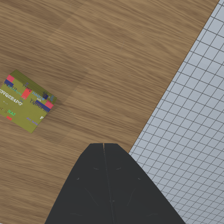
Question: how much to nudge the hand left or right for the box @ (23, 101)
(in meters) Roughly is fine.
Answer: The lateral offset of the box @ (23, 101) from the gripper fingertips is 0.09 meters to the left.

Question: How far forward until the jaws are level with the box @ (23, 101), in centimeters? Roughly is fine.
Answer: The fingertips would draw level with the box @ (23, 101) after a forward move of 12 centimeters.

